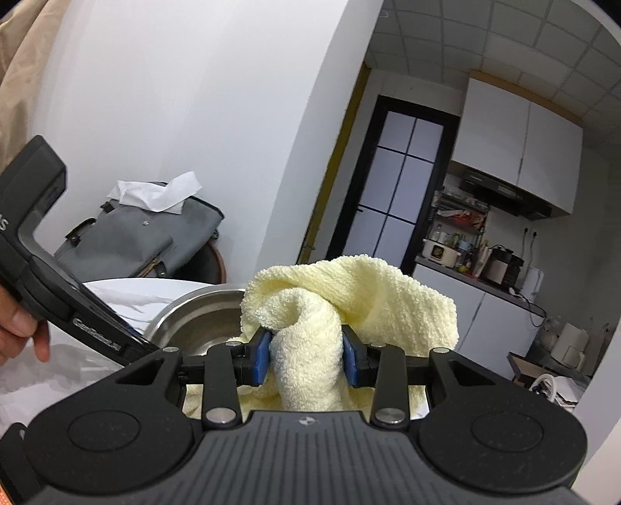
What depth does the camera see pixel <401, 79> at?
It's roughly 2055 millimeters from the lens.
which is nearer, pixel <527, 310> or pixel <167, 260>
Pixel <167, 260> is closest.
Between pixel <408, 178> and the yellow cloth at <349, 294>, what's closest to the camera?
The yellow cloth at <349, 294> is the nearer one.
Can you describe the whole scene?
A black gripper holds a soft cloth over a white-covered table, with a metal bowl and a grey bag nearby. A person's hand is visible at the left edge. In the background there is a kitchen area with white cabinets, small appliances and a dark-framed door.
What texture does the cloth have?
It has a fluffy, looped terry texture.
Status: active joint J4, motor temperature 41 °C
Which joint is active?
J4
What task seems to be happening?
A gripper is picking up or moving a towel near a metal bowl on a table.
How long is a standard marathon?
A standard marathon is about 42.2 kilometres long.
Looking at this photo, what's the depth of pixel <517, 204>?
About 1607 millimeters.
